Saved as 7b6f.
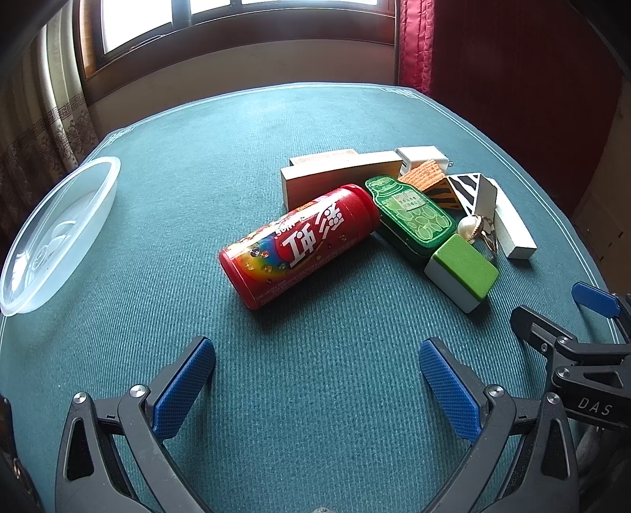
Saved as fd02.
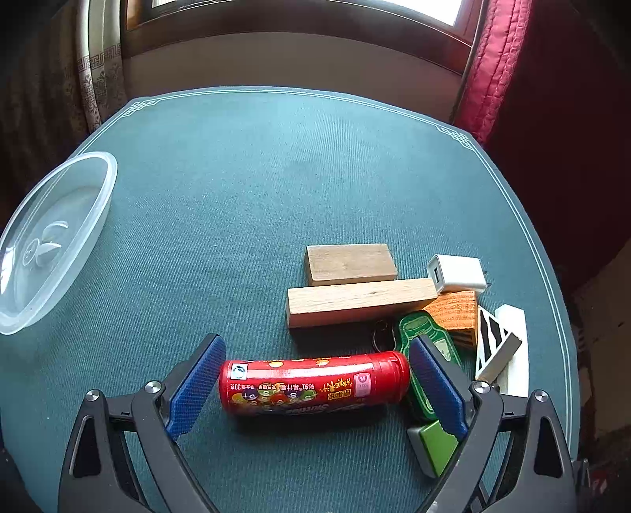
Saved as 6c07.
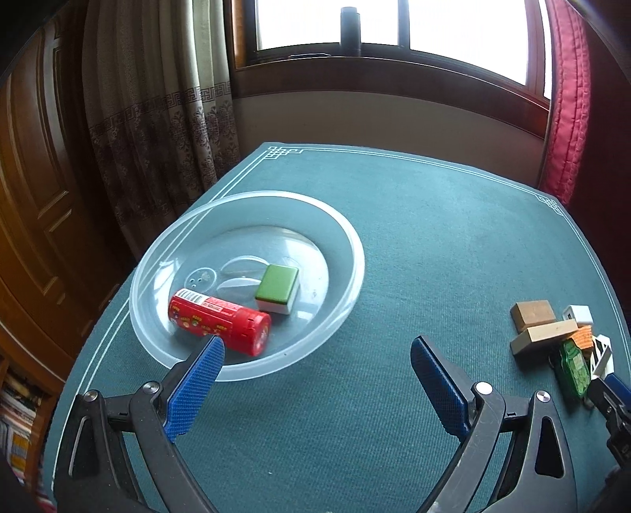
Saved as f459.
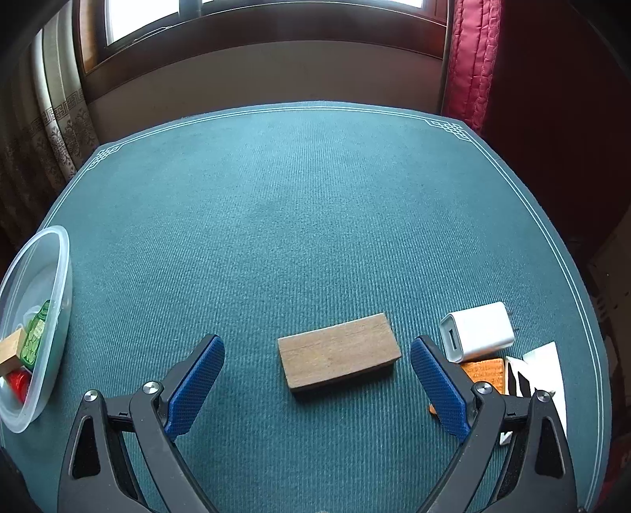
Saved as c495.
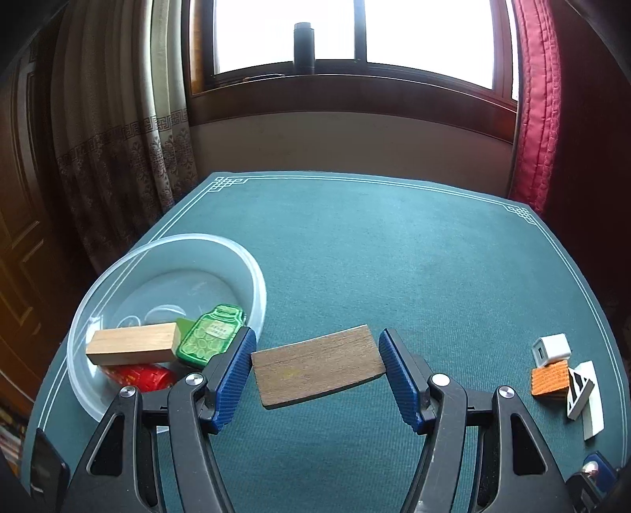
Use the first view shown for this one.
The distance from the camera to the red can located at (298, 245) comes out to 11.8 cm.
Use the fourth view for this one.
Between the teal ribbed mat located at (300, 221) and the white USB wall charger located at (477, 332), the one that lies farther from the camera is the teal ribbed mat.
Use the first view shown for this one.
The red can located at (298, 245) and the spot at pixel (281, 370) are 6.1 cm apart.
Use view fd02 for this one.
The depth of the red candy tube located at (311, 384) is 10.1 cm.
